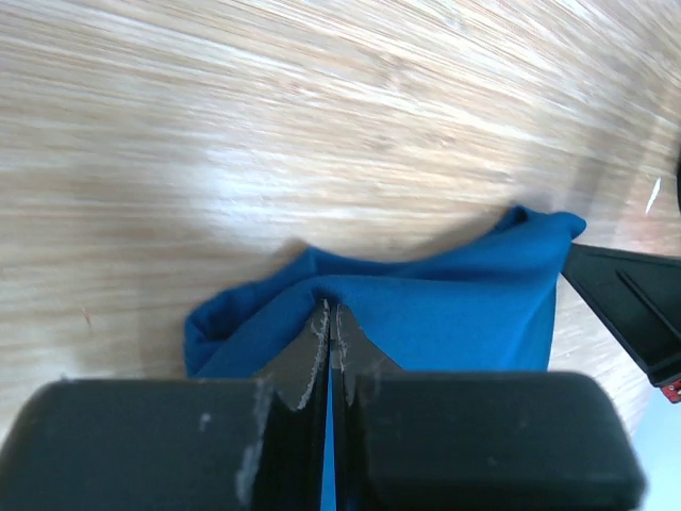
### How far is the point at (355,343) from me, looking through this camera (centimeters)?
~10.2 cm

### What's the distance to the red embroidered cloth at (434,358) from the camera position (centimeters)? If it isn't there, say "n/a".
n/a

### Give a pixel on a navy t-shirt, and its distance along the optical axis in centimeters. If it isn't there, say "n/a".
(458,309), 18.0 cm

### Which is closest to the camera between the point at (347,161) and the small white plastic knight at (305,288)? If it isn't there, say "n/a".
n/a

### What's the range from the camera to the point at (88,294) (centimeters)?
~11.3 cm

